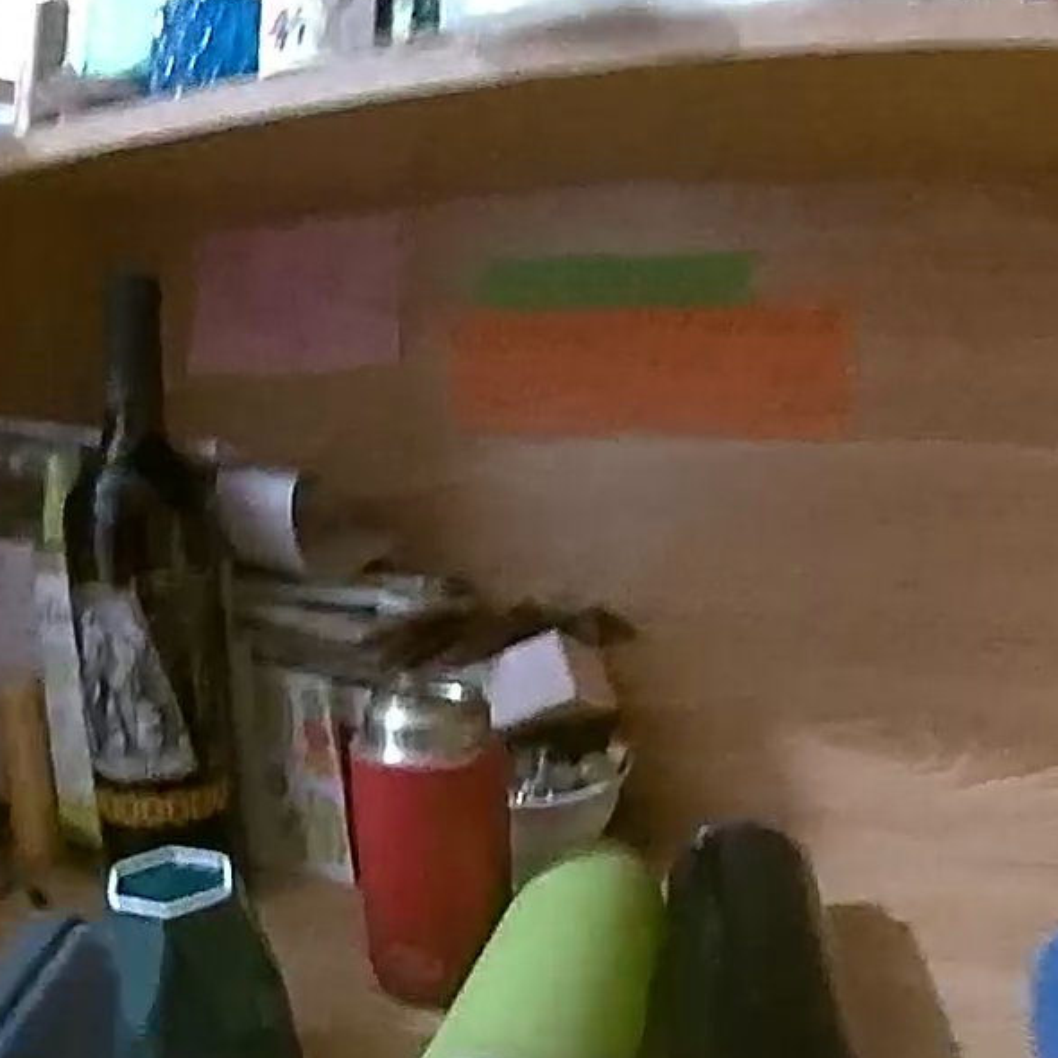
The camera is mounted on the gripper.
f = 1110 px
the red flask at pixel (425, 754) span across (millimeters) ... 61
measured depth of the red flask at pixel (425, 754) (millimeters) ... 407
